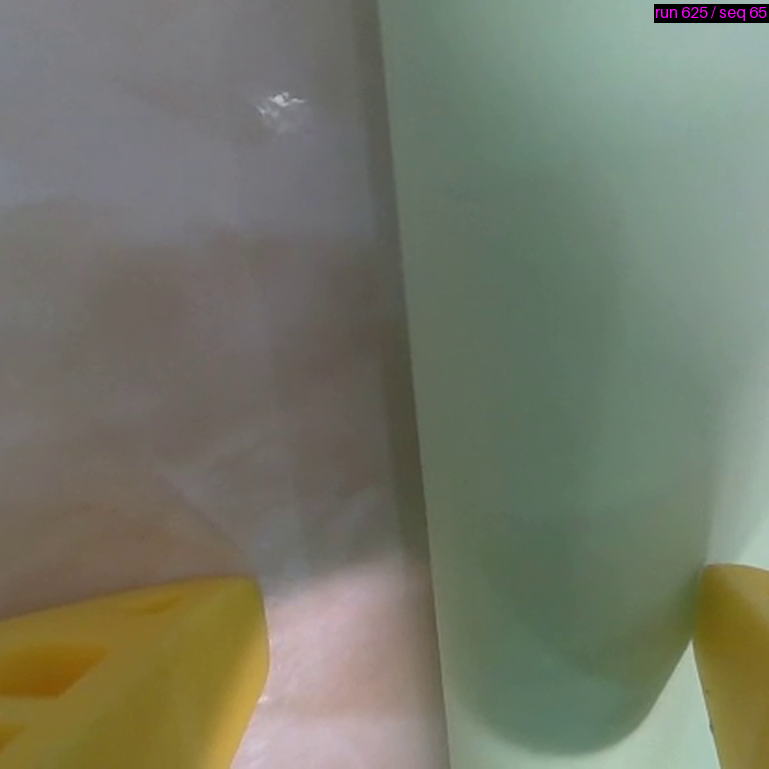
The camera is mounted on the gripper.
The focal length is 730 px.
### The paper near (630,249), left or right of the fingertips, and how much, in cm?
right: 1.8 centimetres

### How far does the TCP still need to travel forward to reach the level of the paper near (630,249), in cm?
1.1 centimetres

